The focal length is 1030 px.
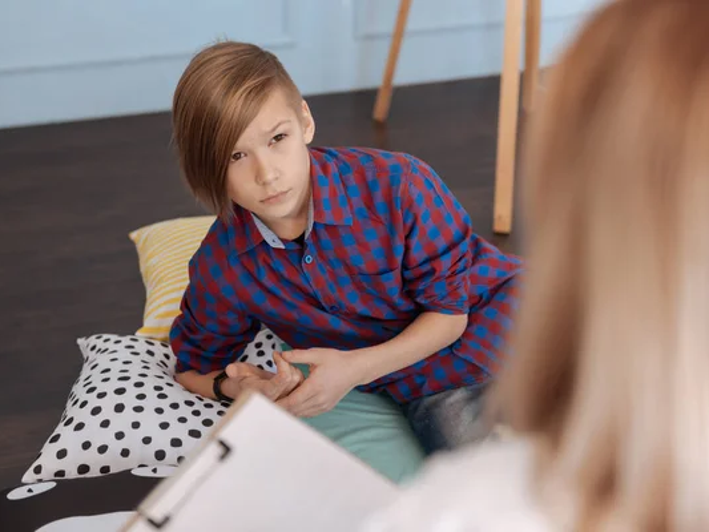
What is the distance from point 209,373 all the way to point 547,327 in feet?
3.40

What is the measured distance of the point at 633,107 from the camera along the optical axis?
511mm

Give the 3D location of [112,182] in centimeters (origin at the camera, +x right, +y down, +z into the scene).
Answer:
(-65, -22, 275)

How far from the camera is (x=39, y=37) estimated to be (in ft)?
9.87

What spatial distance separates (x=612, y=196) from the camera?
52cm

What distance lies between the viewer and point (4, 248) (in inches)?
96.1

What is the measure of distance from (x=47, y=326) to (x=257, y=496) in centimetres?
136

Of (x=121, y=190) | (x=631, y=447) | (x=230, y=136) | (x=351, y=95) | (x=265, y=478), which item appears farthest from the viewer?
(x=351, y=95)

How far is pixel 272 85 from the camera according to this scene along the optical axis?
1350mm

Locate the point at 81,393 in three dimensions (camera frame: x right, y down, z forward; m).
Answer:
(-0.40, 0.19, 1.52)

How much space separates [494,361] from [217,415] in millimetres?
411

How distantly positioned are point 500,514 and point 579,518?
4 centimetres

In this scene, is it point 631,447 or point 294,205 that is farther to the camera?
point 294,205

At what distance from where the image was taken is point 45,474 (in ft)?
4.58

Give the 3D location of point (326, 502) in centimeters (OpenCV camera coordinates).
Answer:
(-2, 21, 91)

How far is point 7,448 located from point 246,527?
3.40ft

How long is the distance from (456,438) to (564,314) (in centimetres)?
89

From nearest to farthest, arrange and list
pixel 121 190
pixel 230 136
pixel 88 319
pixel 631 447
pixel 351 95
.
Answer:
pixel 631 447 < pixel 230 136 < pixel 88 319 < pixel 121 190 < pixel 351 95

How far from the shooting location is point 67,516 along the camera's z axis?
1.27 m

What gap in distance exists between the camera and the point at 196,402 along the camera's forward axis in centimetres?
150

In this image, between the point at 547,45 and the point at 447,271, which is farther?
the point at 547,45

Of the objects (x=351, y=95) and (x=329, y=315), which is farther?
(x=351, y=95)

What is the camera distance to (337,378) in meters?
1.37
